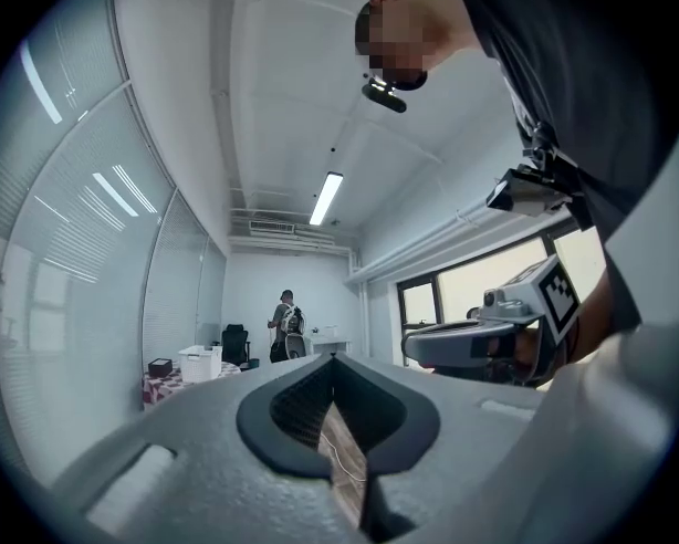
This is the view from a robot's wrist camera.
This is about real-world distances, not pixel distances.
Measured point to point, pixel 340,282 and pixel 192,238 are 316 cm apart.
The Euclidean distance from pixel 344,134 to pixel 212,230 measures 243 cm.
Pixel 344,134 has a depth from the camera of 188 cm.
